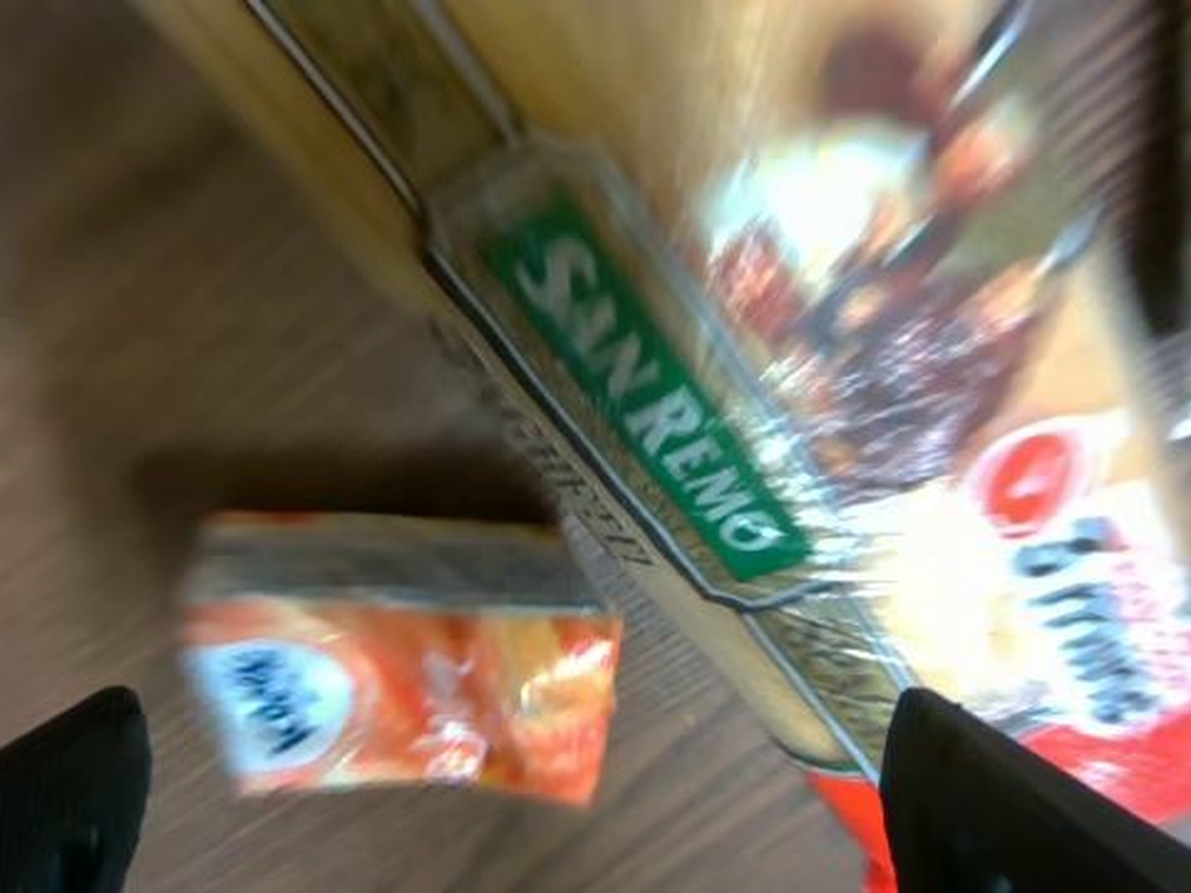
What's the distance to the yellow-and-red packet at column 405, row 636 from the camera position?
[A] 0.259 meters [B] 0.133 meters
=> B
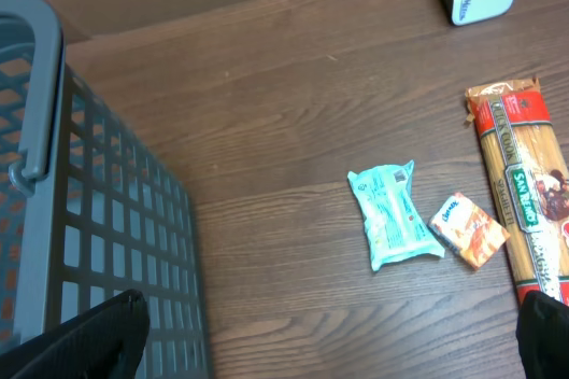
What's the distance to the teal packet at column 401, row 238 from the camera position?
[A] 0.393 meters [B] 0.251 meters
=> A
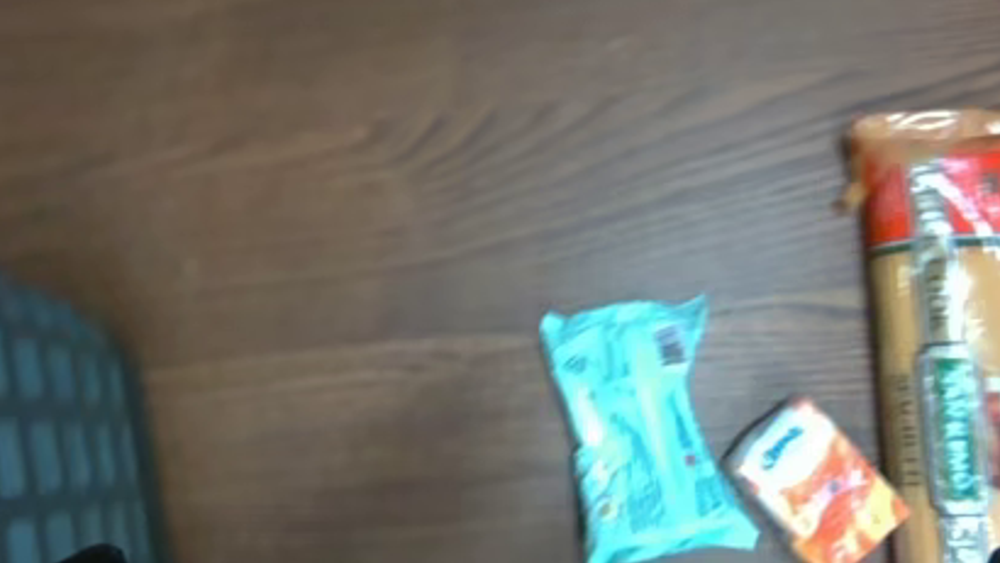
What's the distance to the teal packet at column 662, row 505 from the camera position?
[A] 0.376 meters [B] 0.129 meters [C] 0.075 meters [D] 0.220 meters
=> A
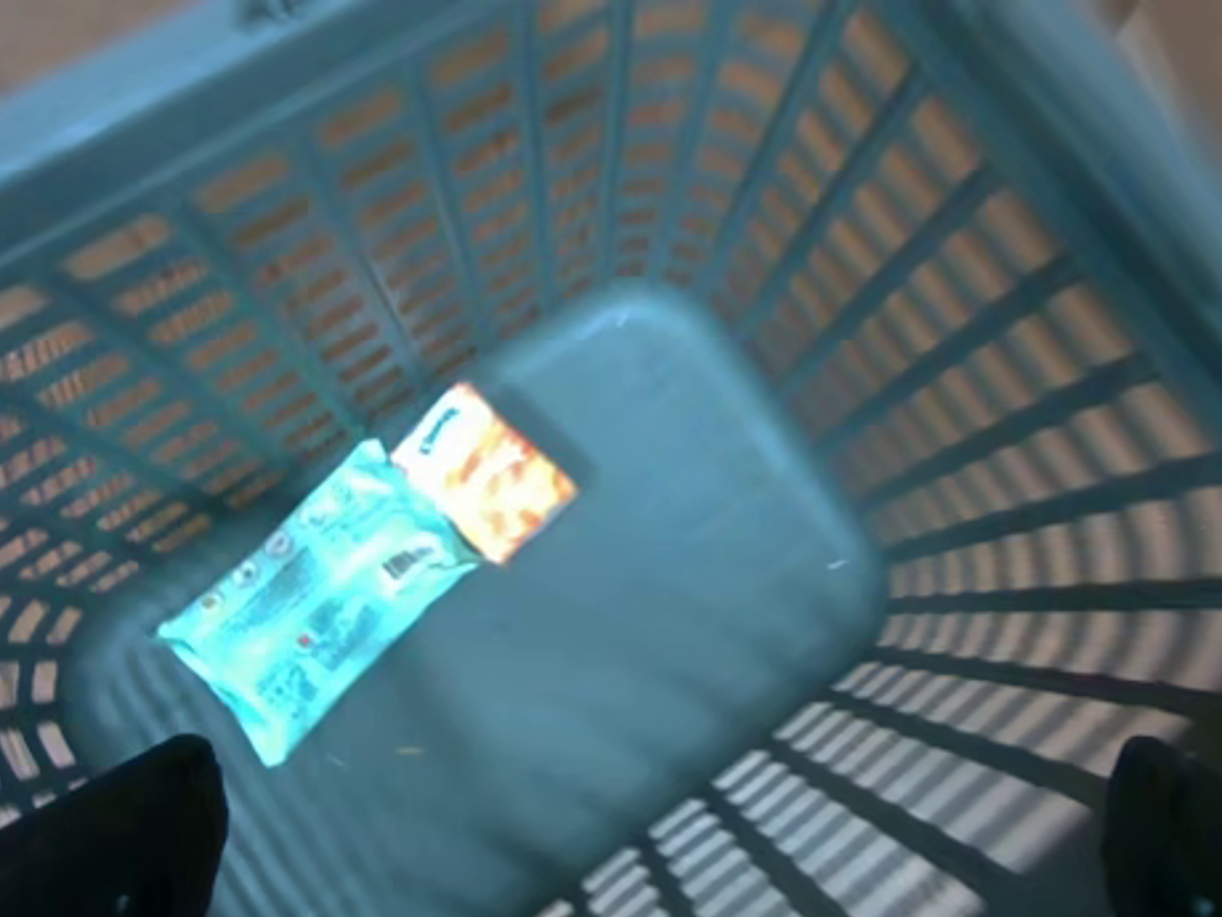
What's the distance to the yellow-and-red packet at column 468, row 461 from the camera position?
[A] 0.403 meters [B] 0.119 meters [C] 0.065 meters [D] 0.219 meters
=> A
